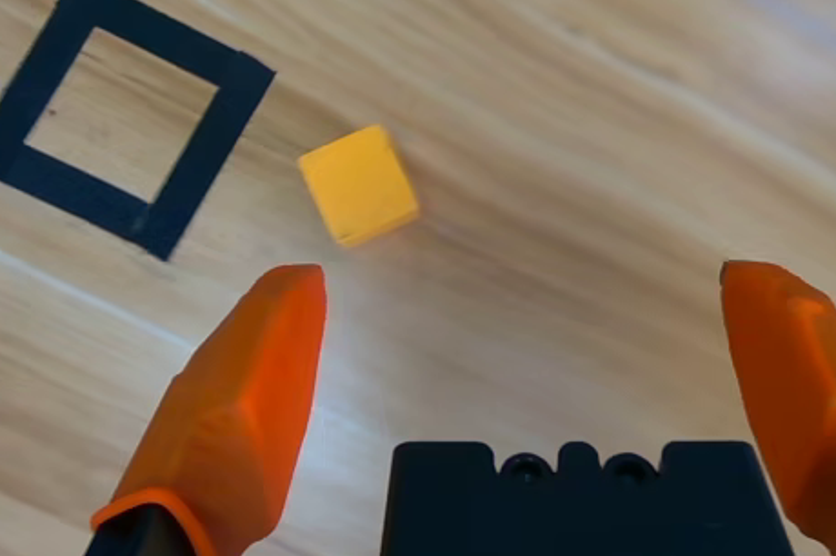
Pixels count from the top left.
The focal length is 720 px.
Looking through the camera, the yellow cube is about 30.0 centimeters away.
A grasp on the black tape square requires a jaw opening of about 10.0 centimeters.
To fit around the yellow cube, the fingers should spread 3.9 centimeters.
